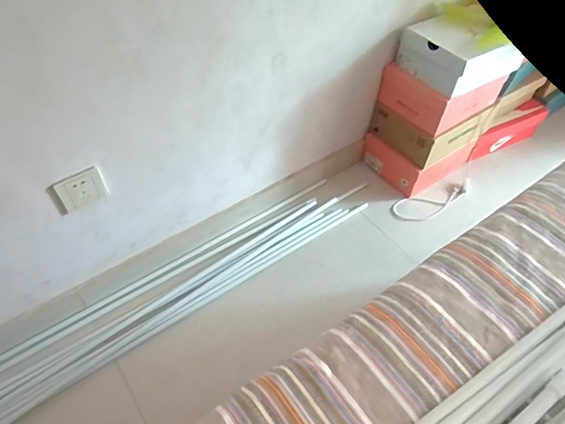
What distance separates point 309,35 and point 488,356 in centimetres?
79.6

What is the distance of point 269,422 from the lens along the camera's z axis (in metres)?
0.454

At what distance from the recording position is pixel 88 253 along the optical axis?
3.243 ft

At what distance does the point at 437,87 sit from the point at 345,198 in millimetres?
419

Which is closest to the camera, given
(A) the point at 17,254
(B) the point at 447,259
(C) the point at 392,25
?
(B) the point at 447,259

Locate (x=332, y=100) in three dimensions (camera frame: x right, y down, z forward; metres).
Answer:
(0.143, -0.320, 1.234)

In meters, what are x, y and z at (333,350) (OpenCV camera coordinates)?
(0.061, 0.164, 0.508)

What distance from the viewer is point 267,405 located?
465mm

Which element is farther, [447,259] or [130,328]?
[130,328]

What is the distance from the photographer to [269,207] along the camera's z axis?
4.299 feet

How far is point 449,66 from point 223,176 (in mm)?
660

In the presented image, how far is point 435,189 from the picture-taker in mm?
1434

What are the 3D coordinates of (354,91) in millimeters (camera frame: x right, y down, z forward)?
(214, -356, 1273)

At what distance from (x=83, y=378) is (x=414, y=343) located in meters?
0.800

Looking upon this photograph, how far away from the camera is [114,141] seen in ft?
2.952

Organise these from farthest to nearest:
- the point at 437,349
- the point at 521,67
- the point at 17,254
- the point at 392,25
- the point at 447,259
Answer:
the point at 521,67
the point at 392,25
the point at 17,254
the point at 447,259
the point at 437,349

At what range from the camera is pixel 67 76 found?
75.3 cm

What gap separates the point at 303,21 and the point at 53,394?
1.006 metres

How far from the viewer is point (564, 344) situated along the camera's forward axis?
1.680ft

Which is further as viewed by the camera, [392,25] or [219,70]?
[392,25]

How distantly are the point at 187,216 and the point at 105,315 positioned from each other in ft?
1.042

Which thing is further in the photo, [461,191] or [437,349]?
[461,191]

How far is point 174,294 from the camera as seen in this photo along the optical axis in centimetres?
111.5
